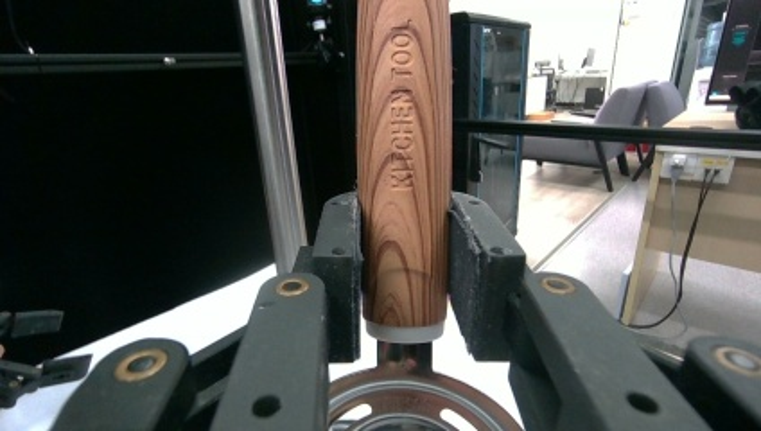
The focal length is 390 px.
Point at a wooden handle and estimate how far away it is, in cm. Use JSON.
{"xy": [402, 31], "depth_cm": 9.3}
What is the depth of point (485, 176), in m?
1.74
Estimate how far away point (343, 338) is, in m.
0.08
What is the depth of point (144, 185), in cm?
101.1
